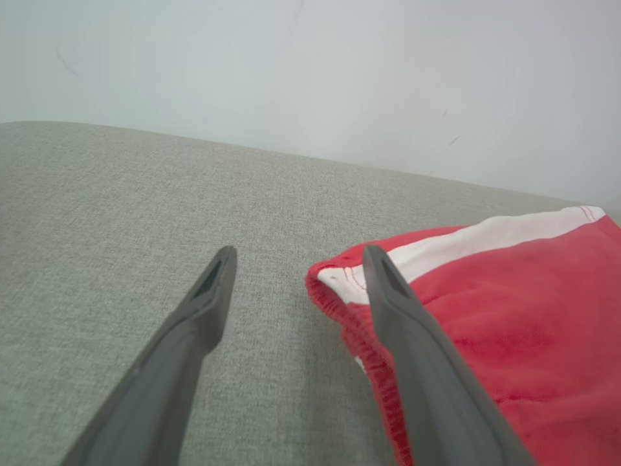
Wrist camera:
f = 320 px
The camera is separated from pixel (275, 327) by 15.5 cm.
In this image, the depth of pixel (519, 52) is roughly 44.9 cm.
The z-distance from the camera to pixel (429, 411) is 6.1 cm.
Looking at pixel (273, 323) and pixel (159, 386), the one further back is pixel (273, 323).
